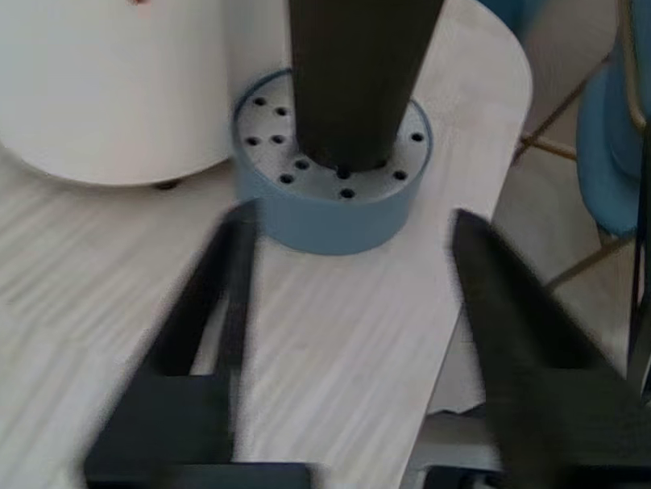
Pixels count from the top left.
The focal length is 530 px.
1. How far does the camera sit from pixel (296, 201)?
That's 0.285 m.
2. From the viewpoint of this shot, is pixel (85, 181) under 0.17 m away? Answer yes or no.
No.
